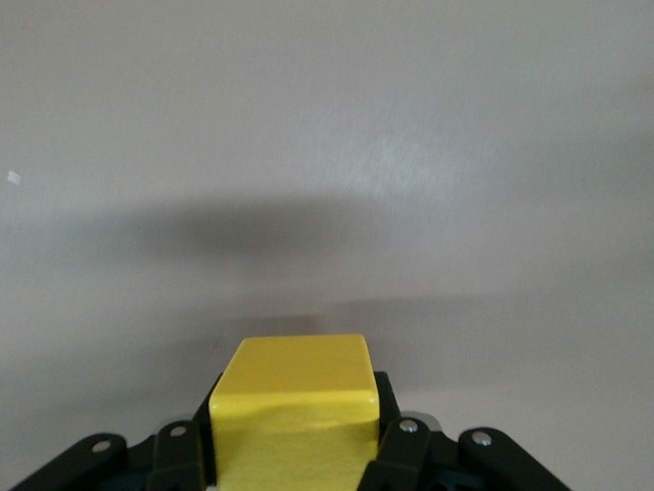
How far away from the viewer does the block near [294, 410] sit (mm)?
112 mm.
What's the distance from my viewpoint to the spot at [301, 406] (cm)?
11.2 cm.
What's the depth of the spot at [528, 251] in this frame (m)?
0.201 m.
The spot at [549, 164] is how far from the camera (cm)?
19.6 cm.
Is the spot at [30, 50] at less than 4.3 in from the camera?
No.
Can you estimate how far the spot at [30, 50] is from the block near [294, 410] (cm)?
20.7 cm.
